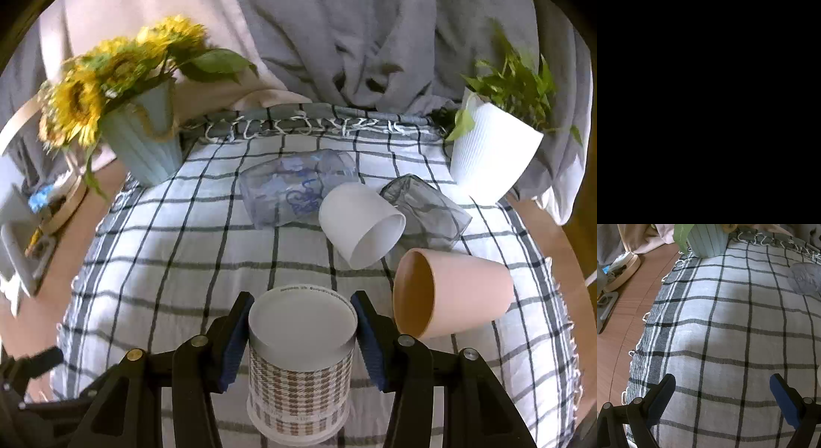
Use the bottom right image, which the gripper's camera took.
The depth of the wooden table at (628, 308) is 26.0 cm.
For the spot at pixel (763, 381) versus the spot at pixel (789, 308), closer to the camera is the spot at pixel (763, 381).
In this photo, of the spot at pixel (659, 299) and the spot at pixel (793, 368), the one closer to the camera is the spot at pixel (793, 368).
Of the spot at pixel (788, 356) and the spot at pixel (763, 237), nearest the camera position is the spot at pixel (788, 356).
